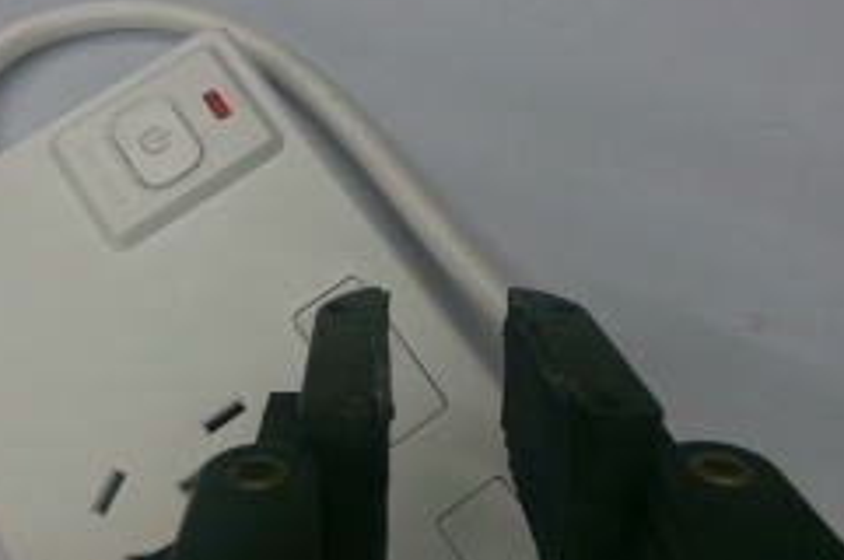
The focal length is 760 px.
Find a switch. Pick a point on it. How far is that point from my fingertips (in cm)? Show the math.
Where the fingertips would meet: at (440, 351), depth ≈ 11.2 cm
Switch: at (152, 152), depth ≈ 14.5 cm
Ahead = object depth − fingertip depth = 14.5 − 11.2 = 3.3 cm
Right of the fingertips ≈ -5.2 cm
Down from the fingertips ≈ -3.6 cm
Total distance = √(ahead² + right² + down²) = √(3.3² + (-5.2)² + (-3.6)²) = 7.1 cm
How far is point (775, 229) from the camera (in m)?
0.166
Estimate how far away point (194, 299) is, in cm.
13.9
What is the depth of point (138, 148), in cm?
14.5
